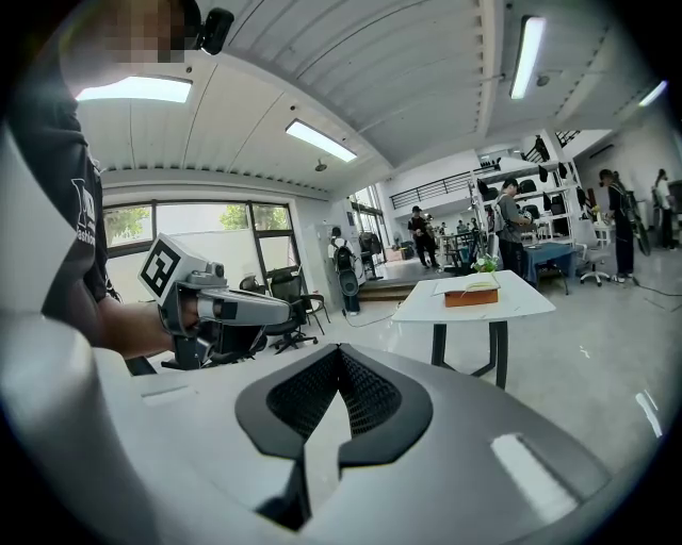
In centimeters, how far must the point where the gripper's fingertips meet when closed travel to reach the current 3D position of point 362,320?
260.1

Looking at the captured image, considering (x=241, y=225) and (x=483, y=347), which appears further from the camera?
(x=241, y=225)

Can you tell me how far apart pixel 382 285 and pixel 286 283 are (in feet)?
7.29

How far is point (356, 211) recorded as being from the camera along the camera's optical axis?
5.13 metres

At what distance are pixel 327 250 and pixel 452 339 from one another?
2.65 metres

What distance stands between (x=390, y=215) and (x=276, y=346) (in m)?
5.45

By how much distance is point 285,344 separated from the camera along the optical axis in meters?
2.02

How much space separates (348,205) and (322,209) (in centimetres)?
128.4

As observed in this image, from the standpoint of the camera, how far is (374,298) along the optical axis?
342.0 centimetres

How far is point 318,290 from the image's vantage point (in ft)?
11.22

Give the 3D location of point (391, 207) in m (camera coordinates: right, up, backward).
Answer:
(1.867, 2.276, -5.738)

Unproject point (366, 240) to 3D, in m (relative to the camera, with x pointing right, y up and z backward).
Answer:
(0.722, 0.823, -4.803)

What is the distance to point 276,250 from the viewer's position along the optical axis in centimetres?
328.1

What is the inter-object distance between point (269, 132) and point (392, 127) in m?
1.83

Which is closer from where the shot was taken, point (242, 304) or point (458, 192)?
point (242, 304)

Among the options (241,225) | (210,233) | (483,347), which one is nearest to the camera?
(483,347)

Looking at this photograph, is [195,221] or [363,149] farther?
[363,149]

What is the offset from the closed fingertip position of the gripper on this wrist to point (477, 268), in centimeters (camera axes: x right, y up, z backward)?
(80.9, 4.3, -68.1)

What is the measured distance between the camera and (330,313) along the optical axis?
3.21 meters

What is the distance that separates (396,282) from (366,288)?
2.458 feet

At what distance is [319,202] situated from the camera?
397.2cm

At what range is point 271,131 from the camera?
1.62m

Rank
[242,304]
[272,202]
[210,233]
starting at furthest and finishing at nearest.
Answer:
1. [272,202]
2. [210,233]
3. [242,304]

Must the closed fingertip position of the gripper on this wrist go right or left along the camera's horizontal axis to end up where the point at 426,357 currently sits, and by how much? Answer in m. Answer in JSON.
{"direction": "right", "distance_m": 0.817}

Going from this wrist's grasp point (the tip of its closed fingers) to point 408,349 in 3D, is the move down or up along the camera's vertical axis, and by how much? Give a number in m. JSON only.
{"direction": "down", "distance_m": 0.826}

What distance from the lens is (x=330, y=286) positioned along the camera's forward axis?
3.29m

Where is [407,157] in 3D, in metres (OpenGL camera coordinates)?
(1.386, 2.339, -2.887)
